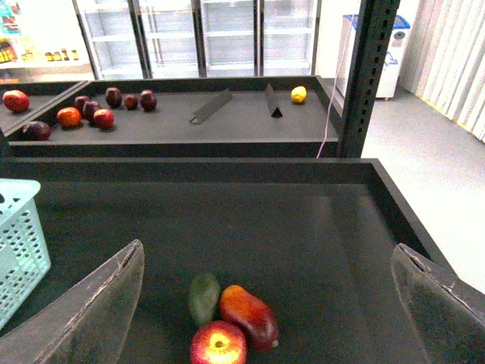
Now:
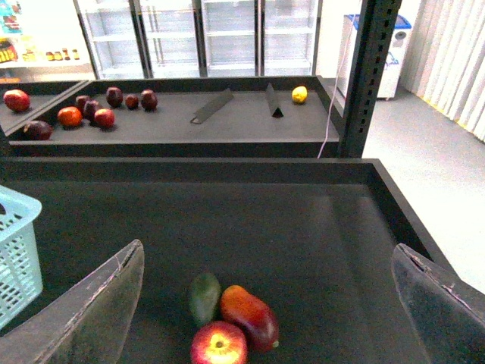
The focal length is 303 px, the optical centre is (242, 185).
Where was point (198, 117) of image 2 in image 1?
[198, 117]
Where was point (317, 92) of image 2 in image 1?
[317, 92]
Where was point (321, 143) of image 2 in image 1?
[320, 143]
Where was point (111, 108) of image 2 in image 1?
[110, 108]
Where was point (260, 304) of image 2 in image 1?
[259, 304]
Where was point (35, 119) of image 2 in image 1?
[34, 119]
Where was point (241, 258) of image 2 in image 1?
[241, 258]
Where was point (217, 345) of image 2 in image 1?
[217, 345]
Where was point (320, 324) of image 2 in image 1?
[319, 324]
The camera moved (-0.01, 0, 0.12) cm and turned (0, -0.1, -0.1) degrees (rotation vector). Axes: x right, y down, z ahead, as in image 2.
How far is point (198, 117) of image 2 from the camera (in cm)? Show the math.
Same point in image 1: (198, 117)
Lens distortion: small
Corrected for the turn = (198, 117) rotated by (0, 0.1, 0.1) degrees = (199, 117)
Shift in x = 199 - 198 = 1 px, too small to triangulate
Depth by eye ≈ 127.6 cm
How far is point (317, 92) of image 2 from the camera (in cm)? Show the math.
Same point in image 1: (317, 92)
Lens distortion: small
Corrected for the turn = (317, 92) rotated by (0, 0.1, 0.1) degrees = (318, 92)
Shift in x = 318 - 317 = 1 px, too small to triangulate
Depth by eye ≈ 149.8 cm
